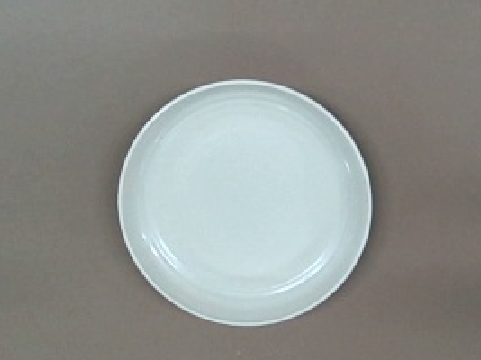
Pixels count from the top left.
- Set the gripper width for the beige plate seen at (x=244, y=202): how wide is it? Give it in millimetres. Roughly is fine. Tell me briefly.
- I'd put it at 202 mm.
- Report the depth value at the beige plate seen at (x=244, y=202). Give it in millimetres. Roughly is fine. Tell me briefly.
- Roughly 567 mm.
